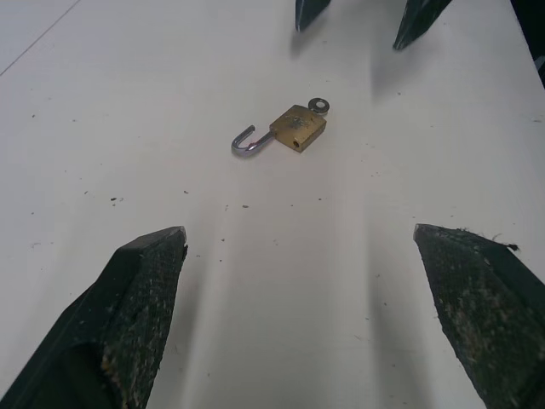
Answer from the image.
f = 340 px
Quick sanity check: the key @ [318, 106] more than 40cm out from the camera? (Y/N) N
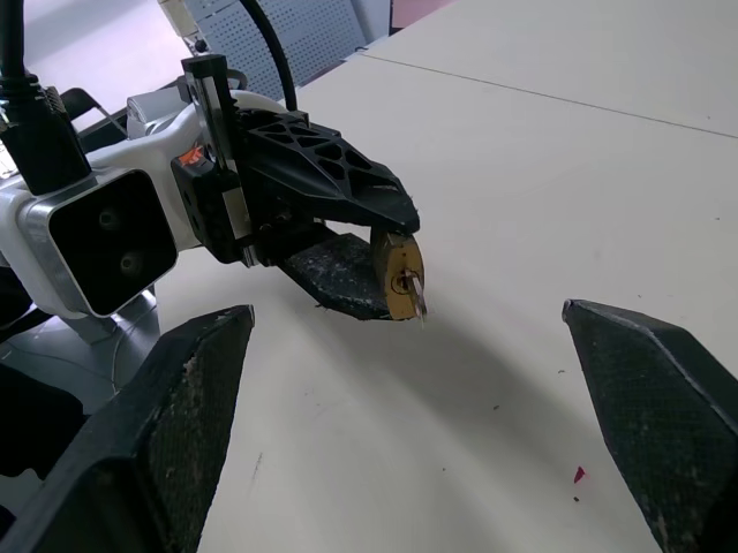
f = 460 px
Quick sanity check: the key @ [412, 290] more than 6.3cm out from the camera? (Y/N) Y
